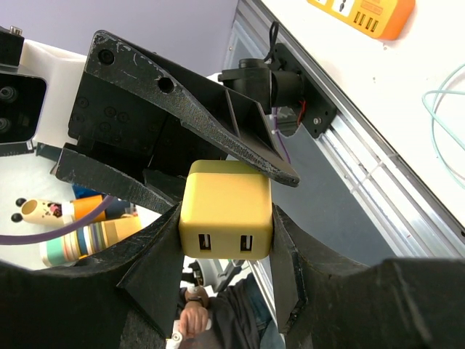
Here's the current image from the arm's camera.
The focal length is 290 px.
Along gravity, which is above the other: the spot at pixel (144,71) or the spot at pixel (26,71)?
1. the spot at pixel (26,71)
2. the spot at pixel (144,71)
1.
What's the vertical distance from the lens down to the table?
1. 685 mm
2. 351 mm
2.
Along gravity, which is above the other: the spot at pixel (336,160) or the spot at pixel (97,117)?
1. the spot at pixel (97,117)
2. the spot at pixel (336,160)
1.
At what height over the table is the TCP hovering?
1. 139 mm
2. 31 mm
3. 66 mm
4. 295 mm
4.
